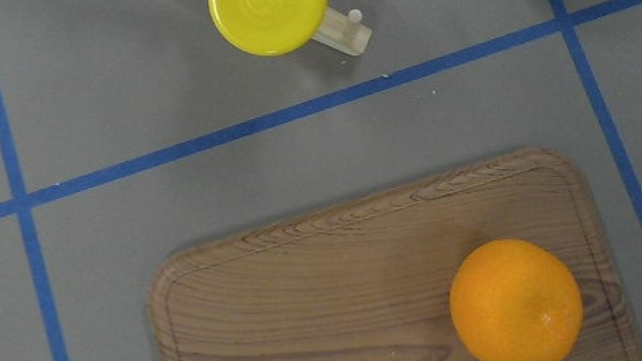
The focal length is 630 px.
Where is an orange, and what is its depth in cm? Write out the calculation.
Position in the image: (515, 307)
Opposite edges: (450, 305), (581, 305)
Span in pixels = 581 - 450 = 131 px
Actual span ≈ 7.4 cm
Distance = focal length * actual span / span in pixels = 630 * 7.4 / 131 = 35.6 cm
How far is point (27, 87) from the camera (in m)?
0.440
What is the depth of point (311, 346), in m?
0.403
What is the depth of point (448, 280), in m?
0.411
